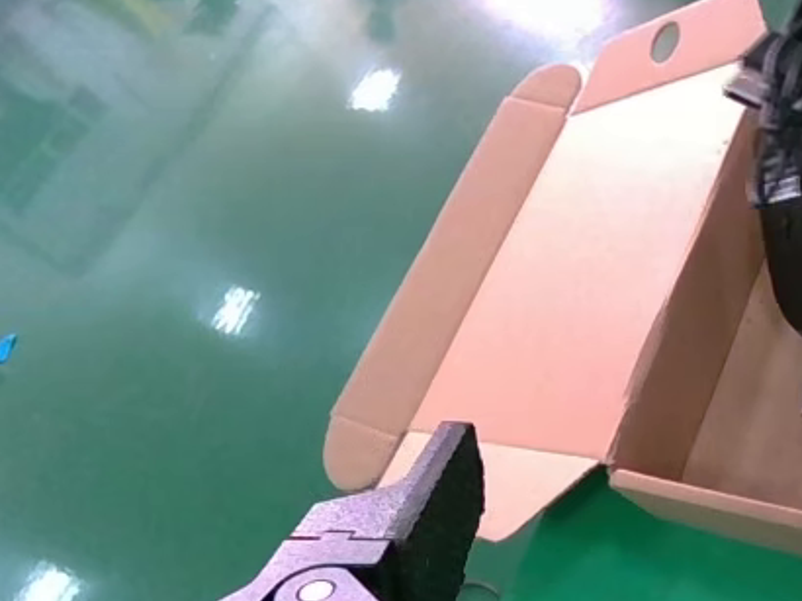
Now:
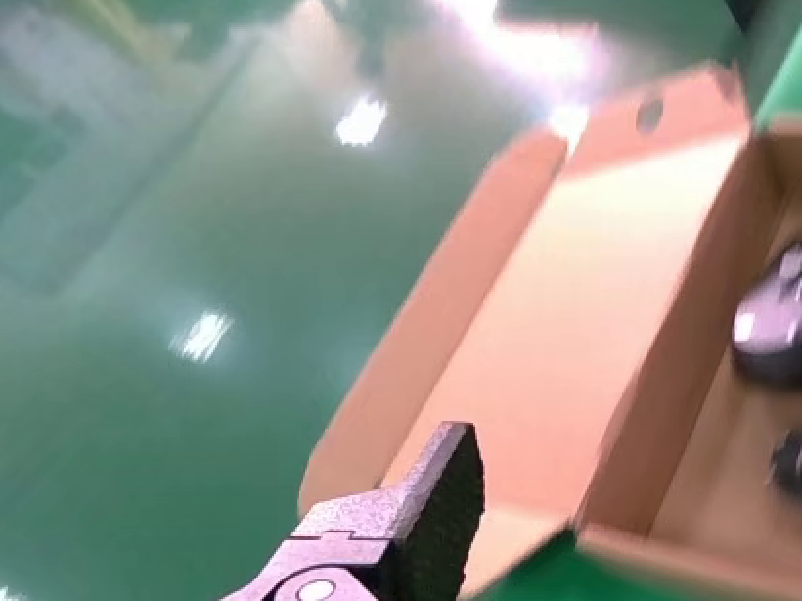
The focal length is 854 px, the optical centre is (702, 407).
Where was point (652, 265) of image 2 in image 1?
[674, 198]
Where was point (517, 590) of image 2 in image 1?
[553, 527]
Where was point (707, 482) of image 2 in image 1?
[740, 417]
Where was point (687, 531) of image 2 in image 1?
[724, 463]
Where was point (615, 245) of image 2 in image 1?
[635, 180]
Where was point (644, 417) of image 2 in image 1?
[672, 351]
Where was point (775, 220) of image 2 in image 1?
out of view
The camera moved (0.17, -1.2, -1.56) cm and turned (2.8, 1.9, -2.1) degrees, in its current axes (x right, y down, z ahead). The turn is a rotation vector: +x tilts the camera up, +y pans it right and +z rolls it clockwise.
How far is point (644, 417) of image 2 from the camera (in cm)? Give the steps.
Match in image 1: (672, 351)
Lens distortion: small
With the camera's turn undone = (672, 351) rotated by (-2.8, -1.9, 2.1) degrees = (645, 391)
Shift in y = 391 - 417 = -26 px
Pixels from centre = 391 - 407 = -16 px
Depth = (focal length × move down - pixels from centre × move ahead) / shift = (854 × (-1.2) - (-16) × (-1.56)) / (-26) = (-1024.8 - 24.96) / (-26) = -1049.76 / (-26) = 40.4 cm
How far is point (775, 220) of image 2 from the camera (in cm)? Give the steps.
Match in image 1: out of view, so can't triangulate
Depth ≈ 47.8 cm
